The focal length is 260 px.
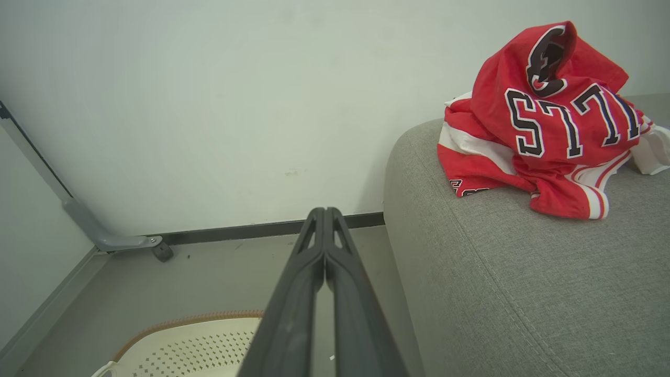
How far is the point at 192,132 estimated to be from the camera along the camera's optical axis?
615mm

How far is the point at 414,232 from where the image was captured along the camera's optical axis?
386mm

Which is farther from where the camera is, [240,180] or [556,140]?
[240,180]

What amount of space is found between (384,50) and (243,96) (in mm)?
312

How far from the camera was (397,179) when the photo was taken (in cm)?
48.8

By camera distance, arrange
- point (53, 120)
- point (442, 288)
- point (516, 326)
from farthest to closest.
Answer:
point (53, 120)
point (442, 288)
point (516, 326)

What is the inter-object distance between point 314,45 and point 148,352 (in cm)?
65.1

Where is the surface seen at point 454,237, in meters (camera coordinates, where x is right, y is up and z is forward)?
(0.134, -0.038, 0.292)

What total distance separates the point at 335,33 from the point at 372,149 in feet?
0.841

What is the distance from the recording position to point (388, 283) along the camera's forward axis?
0.620m

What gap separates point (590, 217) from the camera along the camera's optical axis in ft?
0.733

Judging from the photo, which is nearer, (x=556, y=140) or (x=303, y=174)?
(x=556, y=140)

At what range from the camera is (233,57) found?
20.53 inches

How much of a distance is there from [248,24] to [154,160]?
0.418 m

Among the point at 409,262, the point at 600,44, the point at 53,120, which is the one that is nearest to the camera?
the point at 409,262

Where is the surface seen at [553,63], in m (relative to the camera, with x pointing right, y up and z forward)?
(0.203, 0.131, 0.234)

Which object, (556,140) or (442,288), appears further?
(442,288)

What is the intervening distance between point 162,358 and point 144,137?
500mm

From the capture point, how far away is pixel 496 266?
0.239 meters

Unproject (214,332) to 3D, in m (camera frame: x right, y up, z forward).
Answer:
(-0.222, -0.233, 0.461)

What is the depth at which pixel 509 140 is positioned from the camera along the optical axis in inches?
10.21

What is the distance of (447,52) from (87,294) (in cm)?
110.6

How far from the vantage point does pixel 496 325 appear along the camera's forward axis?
0.707 feet
